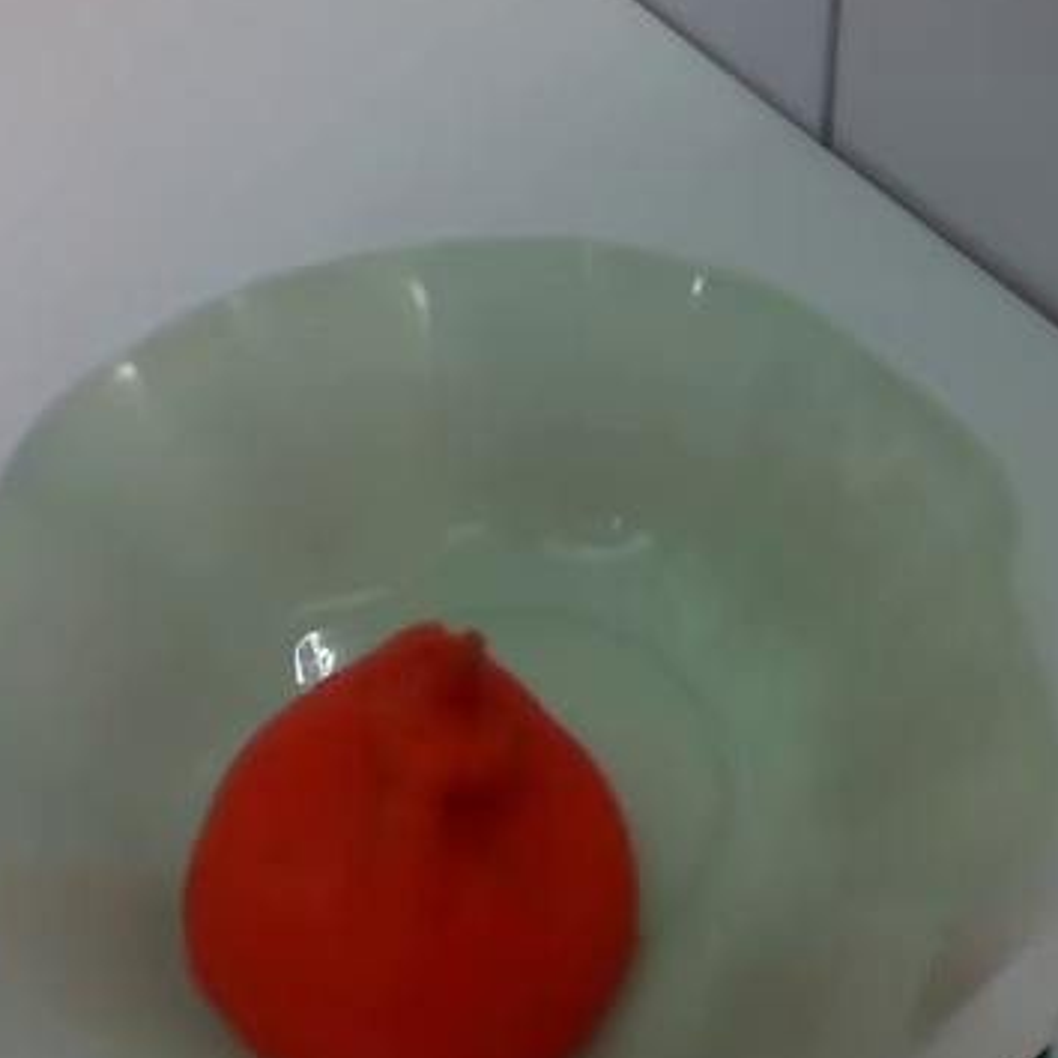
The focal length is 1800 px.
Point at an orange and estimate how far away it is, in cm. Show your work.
Pixel: (413, 880)
Opposite edges: (252, 1050), (579, 743)
Span in the image = √((579 − 252)² + (1050 − 743)²) = 449 px
Physical span ≈ 8.1 cm
Distance from the camera = focal length × physical span ÷ span in the image = 1800 × 8.1 ÷ 449 = 32.5 cm
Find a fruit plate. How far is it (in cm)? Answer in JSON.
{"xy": [766, 378], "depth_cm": 39.8}
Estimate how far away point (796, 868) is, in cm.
37.3
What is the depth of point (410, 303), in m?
0.401
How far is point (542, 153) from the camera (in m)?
0.504
